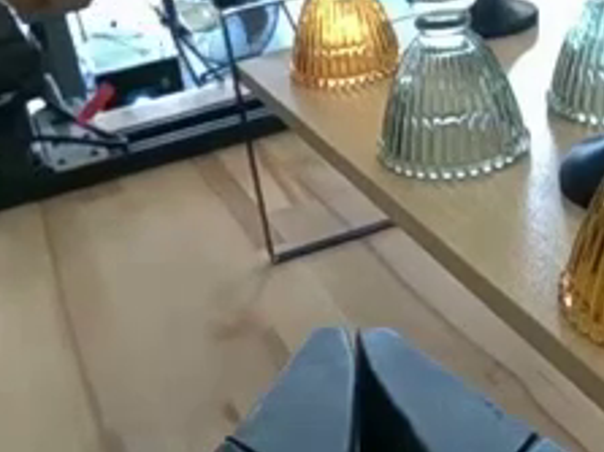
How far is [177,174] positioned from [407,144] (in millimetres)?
438

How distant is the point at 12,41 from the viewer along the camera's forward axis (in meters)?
0.735

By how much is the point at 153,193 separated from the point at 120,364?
0.248 meters

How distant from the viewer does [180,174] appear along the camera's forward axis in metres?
0.796

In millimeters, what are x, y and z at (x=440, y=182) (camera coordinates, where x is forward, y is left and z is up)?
(377, -58, 18)

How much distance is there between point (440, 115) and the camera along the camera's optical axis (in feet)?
1.251

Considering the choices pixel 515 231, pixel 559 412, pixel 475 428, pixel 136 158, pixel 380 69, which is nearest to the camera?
pixel 475 428

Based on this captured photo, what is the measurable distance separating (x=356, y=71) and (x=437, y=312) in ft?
0.519

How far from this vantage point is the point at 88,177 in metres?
0.800

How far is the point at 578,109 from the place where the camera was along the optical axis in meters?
0.410

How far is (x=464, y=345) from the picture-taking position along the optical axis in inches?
20.29

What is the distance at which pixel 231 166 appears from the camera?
2.617 feet

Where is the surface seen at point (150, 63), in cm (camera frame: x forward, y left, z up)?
(243.1, 41.8, 44.7)

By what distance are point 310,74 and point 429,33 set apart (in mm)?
132

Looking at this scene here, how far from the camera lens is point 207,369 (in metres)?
0.530

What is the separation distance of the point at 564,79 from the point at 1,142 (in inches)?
20.52

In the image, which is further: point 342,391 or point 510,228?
point 510,228

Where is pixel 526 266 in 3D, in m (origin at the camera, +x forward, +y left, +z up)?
(0.309, -0.078, -0.014)

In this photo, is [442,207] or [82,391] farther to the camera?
[82,391]

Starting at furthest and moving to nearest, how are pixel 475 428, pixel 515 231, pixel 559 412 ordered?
pixel 559 412 → pixel 515 231 → pixel 475 428

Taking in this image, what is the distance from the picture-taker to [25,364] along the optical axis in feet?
1.850

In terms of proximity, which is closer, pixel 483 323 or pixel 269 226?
pixel 483 323

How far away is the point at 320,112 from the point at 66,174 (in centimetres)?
39.1
